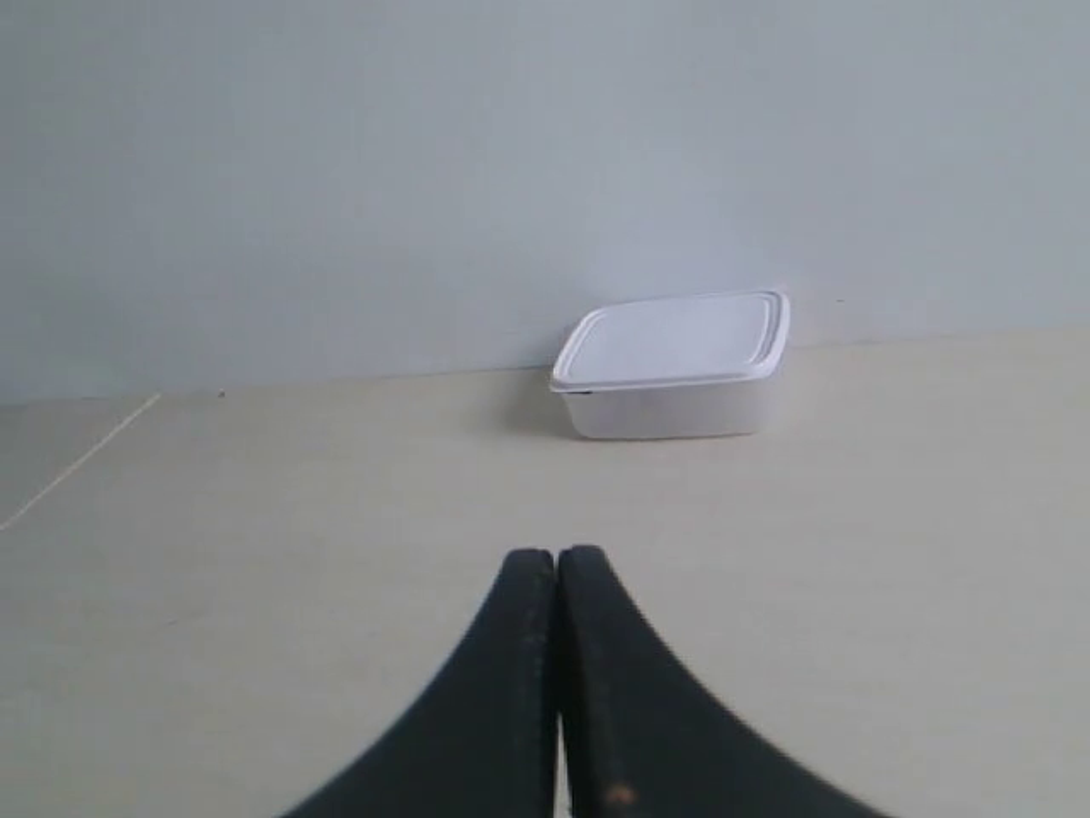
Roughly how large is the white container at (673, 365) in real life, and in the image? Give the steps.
True size ~ 18.4 cm
Opposite edges: (551, 375), (781, 361)
Size in the image = sqrt((781 - 551)**2 + (375 - 361)**2) = 230 px
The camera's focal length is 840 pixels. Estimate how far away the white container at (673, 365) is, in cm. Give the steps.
Distance = focal length * true size / size in the image = 840 * 18.4 / 230 = 67.2 cm
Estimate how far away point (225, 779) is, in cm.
52.1
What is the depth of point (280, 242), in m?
0.844
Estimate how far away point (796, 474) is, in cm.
59.9
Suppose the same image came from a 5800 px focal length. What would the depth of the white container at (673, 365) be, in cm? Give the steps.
Distance = focal length * true size / size in the image = 5800 * 18.4 / 230 = 464.0 cm
